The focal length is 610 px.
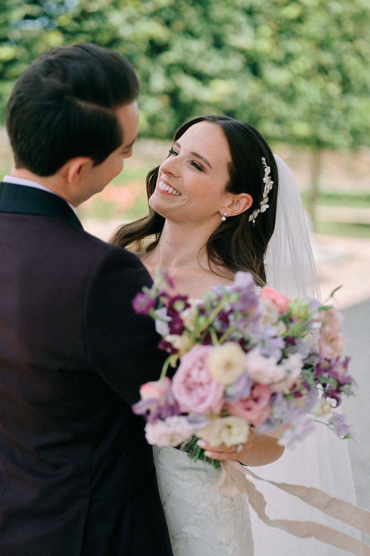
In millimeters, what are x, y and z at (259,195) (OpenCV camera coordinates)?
(332, -363, 2721)

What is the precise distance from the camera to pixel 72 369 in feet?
4.54

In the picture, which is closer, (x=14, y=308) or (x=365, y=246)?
(x=14, y=308)

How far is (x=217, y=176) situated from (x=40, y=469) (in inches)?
57.8

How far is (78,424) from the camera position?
148cm

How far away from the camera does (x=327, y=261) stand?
1215 centimetres

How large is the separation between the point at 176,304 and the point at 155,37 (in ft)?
23.9

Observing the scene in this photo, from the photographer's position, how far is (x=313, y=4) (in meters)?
10.4

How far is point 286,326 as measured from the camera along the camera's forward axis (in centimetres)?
141

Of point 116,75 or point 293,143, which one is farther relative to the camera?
point 293,143

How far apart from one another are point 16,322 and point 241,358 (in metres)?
0.53

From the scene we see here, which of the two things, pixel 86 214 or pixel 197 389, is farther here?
pixel 86 214

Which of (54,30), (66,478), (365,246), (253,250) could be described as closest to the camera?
(66,478)

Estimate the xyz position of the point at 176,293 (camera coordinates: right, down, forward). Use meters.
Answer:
(-0.02, 0.03, 1.31)

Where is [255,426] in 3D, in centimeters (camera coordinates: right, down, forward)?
(16, 34, 139)

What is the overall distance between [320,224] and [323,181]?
8.34 m

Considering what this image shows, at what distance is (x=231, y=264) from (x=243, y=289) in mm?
1332

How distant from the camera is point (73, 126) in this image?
52.2 inches

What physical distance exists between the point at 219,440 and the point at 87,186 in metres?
0.67

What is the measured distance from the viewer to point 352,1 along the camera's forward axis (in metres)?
11.5

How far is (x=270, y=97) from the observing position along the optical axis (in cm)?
1011

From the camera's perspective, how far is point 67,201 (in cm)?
147

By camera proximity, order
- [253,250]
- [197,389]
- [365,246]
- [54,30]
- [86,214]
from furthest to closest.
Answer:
[365,246]
[86,214]
[54,30]
[253,250]
[197,389]
